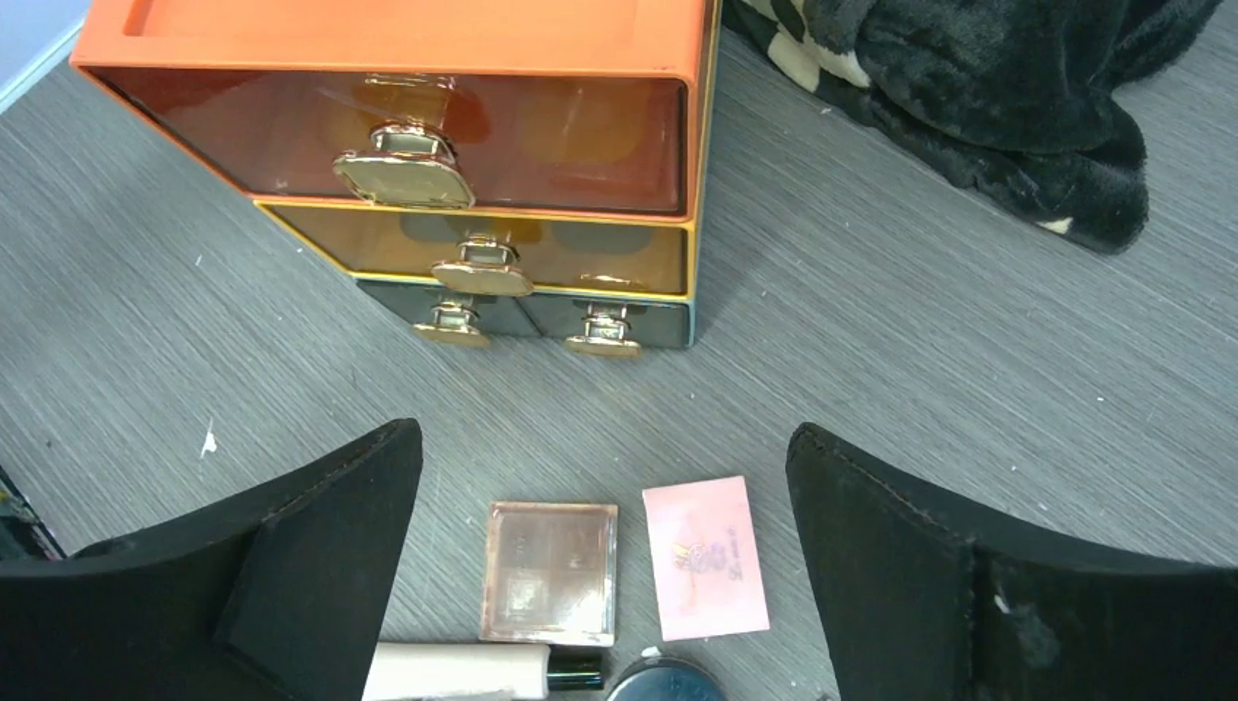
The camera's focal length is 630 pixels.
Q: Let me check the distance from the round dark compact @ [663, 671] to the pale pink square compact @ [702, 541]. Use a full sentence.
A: The distance separating the round dark compact @ [663, 671] and the pale pink square compact @ [702, 541] is roughly 0.062 m.
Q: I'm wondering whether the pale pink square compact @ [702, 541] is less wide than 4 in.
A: Yes
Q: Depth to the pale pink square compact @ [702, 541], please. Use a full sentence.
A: From the lens, the pale pink square compact @ [702, 541] is about 0.312 m away.
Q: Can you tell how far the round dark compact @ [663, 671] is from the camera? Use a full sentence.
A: Measured from the camera, the round dark compact @ [663, 671] is 0.291 m away.
